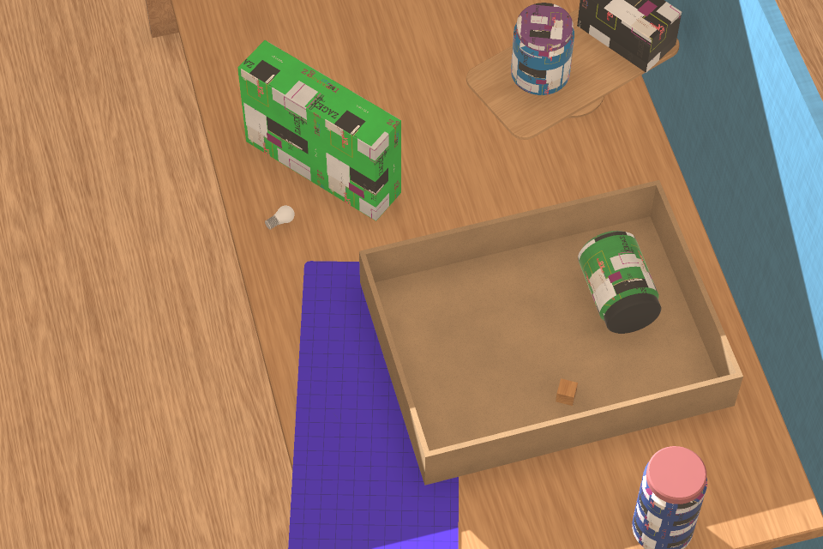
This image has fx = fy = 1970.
What distance is the jar at <669, 498> from the camera at?
[1] 0.81 metres
[2] 2.22 metres
[3] 1.34 metres
Answer:
2
Need the closer of the bulb at <280, 217> and the point at <99, 154> to the camera.
[1] the point at <99, 154>
[2] the bulb at <280, 217>
Answer:
2
Now determine: the point at <187, 87> or the block at <567, 392>, which is farther from the camera?
[1] the block at <567, 392>
[2] the point at <187, 87>
Answer:
2
what is distance of the point at <390, 291> to the camera
[1] 1.48 metres
[2] 4.33 metres
[3] 2.53 metres
Answer:
3
Depth reading at the point at <620, 81>?
[1] 26.52 metres
[2] 12.28 metres
[3] 5.68 metres
[4] 2.63 metres
Answer:
4
The point at <549, 414> is how far from the camera?
[1] 4.81 metres
[2] 2.43 metres
Answer:
2
Depth to the point at <255, 150>, please.
[1] 1.14 metres
[2] 0.75 metres
[3] 1.74 metres
[4] 2.65 metres
Answer:
4
